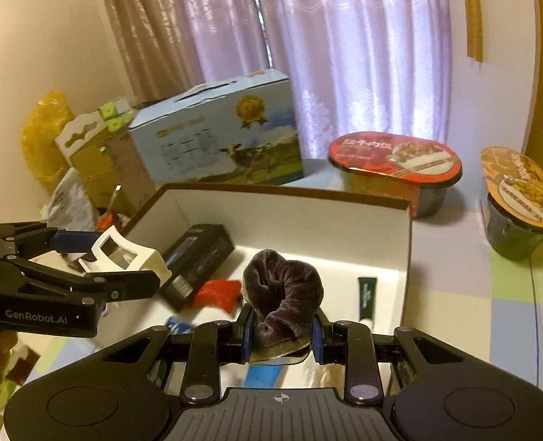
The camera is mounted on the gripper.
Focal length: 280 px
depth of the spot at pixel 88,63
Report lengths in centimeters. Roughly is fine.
Maybe 128 cm.
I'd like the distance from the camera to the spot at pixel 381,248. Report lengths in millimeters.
316 mm from the camera.
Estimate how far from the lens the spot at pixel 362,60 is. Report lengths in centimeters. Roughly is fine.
Roughly 107 cm.
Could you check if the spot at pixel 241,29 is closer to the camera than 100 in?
Yes
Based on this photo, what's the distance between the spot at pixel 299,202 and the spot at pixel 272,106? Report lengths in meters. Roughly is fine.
~0.20 m
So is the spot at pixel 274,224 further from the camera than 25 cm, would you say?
Yes
